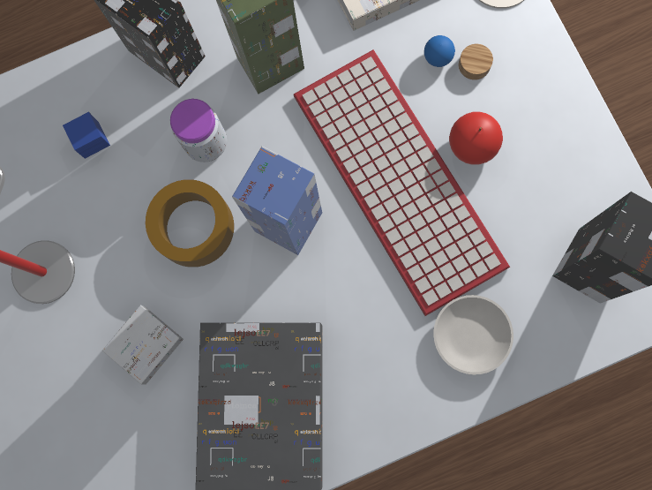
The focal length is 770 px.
Depth to the cube @ <86, 135>, please. A rough figure will do. Along the camera's viewing axis, the cube @ <86, 135> is 105 cm out.
Depth to the surface at <98, 24>, please. A rough figure will do. Along the camera's viewing axis, the surface at <98, 24> is 211 cm out.
Depth to the surface at <8, 192>, please. A rough figure will do. Along the camera's viewing axis, the surface at <8, 192> is 108 cm out.
Depth to the box @ <142, 344>, please. A rough figure will do. Along the camera's viewing axis, the box @ <142, 344> is 101 cm out.
Depth to the surface at <340, 151>, please. A rough figure will do. Along the camera's viewing axis, the surface at <340, 151> is 106 cm out.
Depth to the surface at <14, 320>, please. A rough figure will do. Along the camera's viewing axis, the surface at <14, 320> is 105 cm out.
What is the distance between the camera and the surface at <315, 196>? A rough figure will do. Looking through the camera, the surface at <315, 196> is about 94 cm away.
